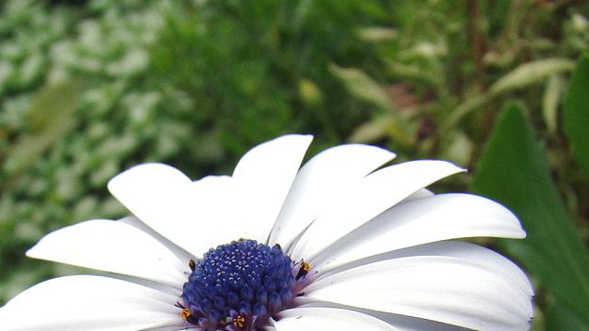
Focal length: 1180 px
The green leaf seen at 542,221 and the flower disc florets seen at 240,286 are 6cm apart.
The white petal seen at 431,293 and the white daisy flower seen at 259,330 are 2cm apart.
Pixel 586,278 and pixel 281,307 are 6cm apart.
Pixel 306,208 and pixel 508,159 are 3cm apart.
Comparing the green leaf seen at 542,221 with the flower disc florets, the object at greater depth is the green leaf.
Looking at the white petal seen at 431,293 and pixel 508,159, the camera sits closer to the white petal seen at 431,293.
